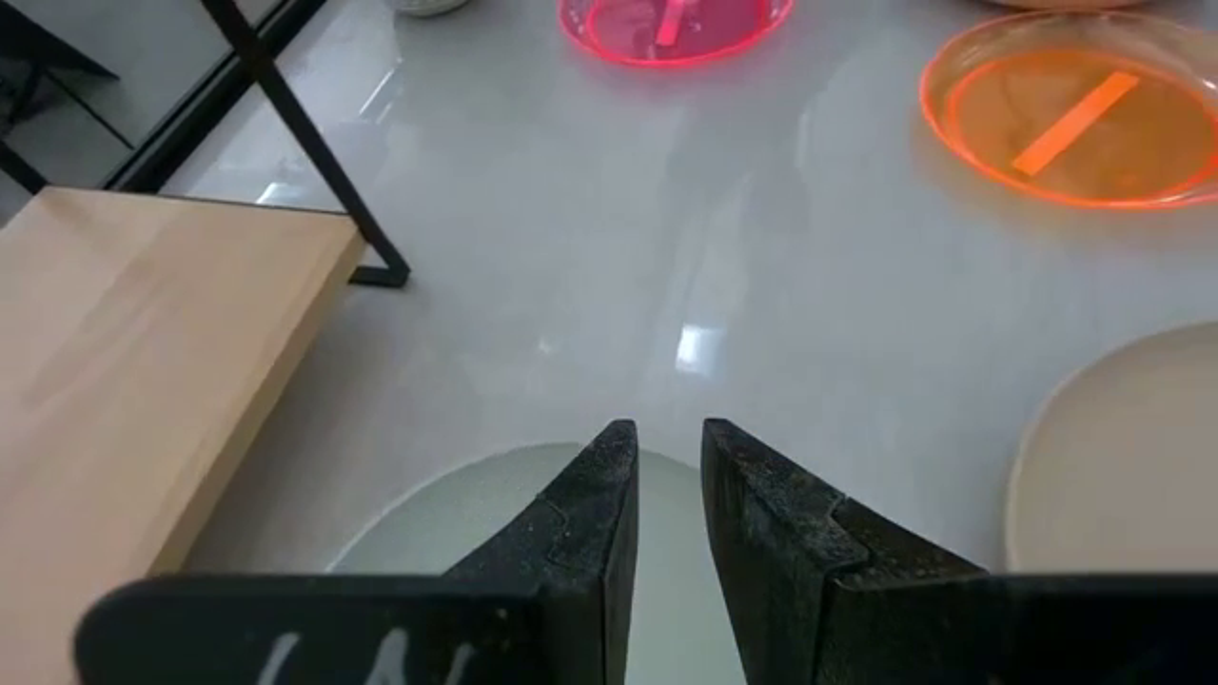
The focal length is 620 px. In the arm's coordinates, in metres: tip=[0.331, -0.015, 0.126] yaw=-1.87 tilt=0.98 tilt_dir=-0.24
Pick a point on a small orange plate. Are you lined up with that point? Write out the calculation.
Small orange plate: at (1072, 97)
Spot straight below the gripper: (676, 623)
Offset right in the picture ~ 0.232 m
Offset up in the picture ~ 0.257 m
Picture right, in the arm's axes = (cos(yaw), sin(yaw)) = (cos(-1.87), sin(-1.87)) = (-0.295, -0.956)
Picture up, in the arm's axes = (-sin(yaw), cos(yaw)) = (0.956, -0.295)
Move = offset right * picture right + offset up * picture up = 0.232 * (-0.295, -0.956) + 0.257 * (0.956, -0.295) = (0.177, -0.298) m
New position = tip + move = (0.331, -0.015) + (0.177, -0.298) = (0.508, -0.313) m
Distance to move = sqrt(0.177**2 + (-0.298)**2) = 0.347 m
Lined up (within 0.02 m)? 0.347 >= 0.02, so no
